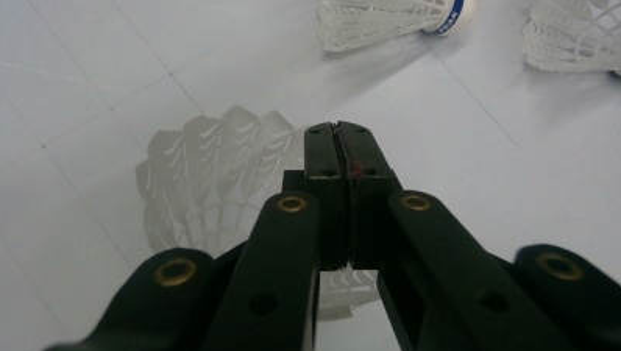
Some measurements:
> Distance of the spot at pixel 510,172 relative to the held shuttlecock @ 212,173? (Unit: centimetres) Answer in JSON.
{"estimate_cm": 15.0}
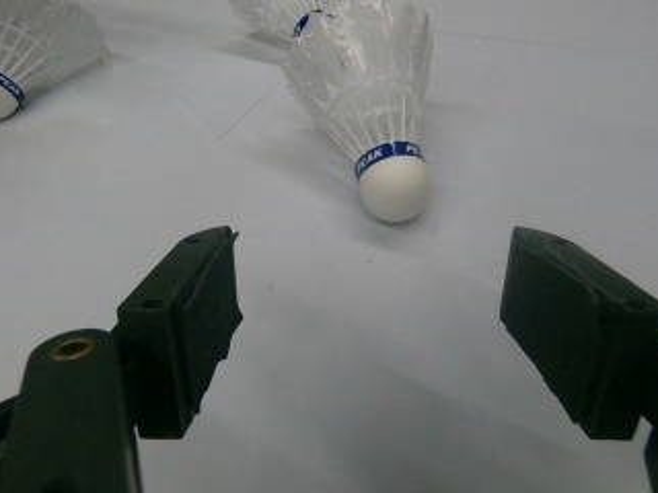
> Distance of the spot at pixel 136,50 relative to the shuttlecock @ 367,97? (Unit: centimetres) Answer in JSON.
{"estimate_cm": 20.6}
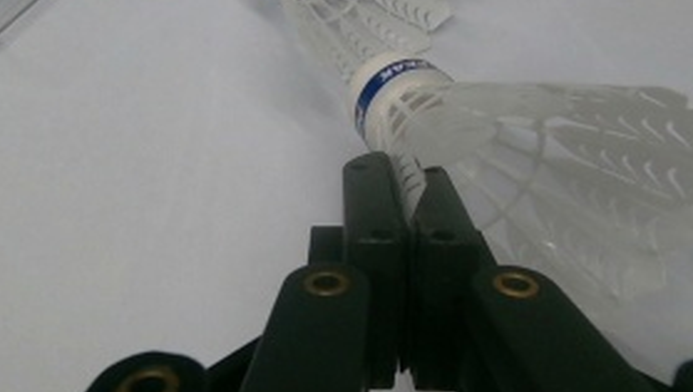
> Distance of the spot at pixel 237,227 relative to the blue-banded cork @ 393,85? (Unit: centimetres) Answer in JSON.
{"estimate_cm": 6.9}
